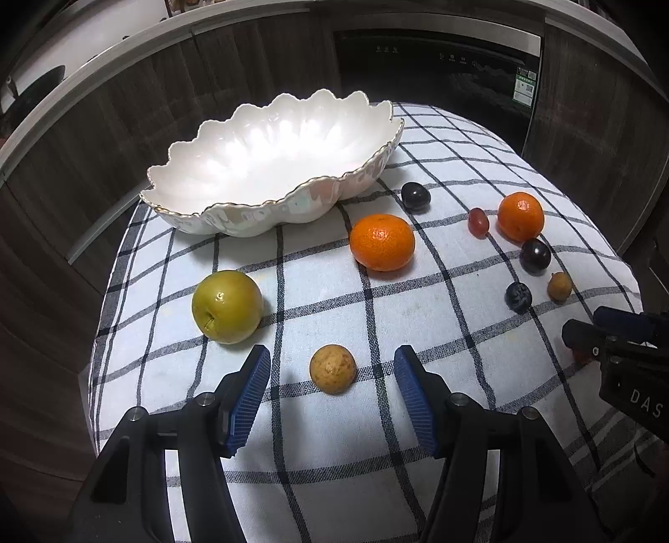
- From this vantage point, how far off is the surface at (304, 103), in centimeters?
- roughly 30.5cm
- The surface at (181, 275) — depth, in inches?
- roughly 8.4in
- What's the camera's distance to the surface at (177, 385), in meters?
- roughly 0.150m
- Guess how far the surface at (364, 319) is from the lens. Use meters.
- roughly 0.167m
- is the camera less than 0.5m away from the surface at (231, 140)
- yes
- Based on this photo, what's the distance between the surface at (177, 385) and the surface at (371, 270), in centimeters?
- roughly 16.8cm
